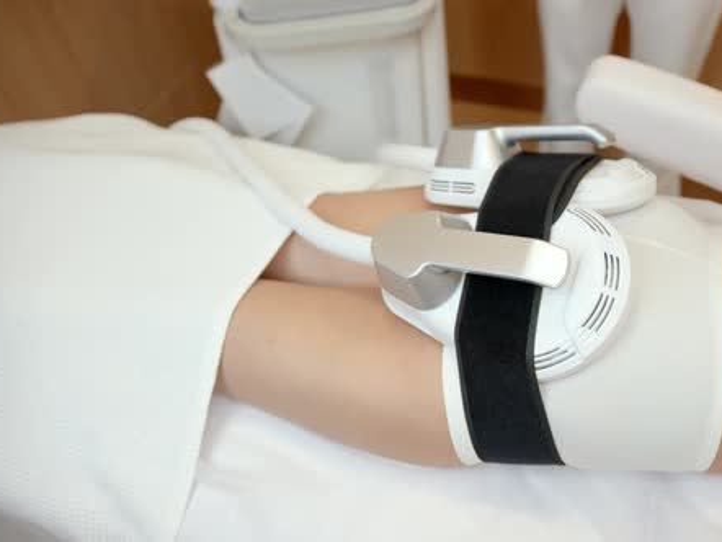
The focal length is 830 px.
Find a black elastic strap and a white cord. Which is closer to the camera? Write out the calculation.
Black elastic strap: pixel (512, 315), depth ≈ 78.8 cm
White cord: pixel (281, 199), depth ≈ 99.9 cm
Depths: 78.8 < 99.9
Answer: black elastic strap
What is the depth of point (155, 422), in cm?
95.6
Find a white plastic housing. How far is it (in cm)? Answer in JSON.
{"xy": [559, 306], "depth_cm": 78.4}
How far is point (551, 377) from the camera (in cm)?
79.3
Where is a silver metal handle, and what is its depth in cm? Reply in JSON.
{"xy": [453, 253], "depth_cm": 77.5}
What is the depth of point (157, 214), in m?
1.023
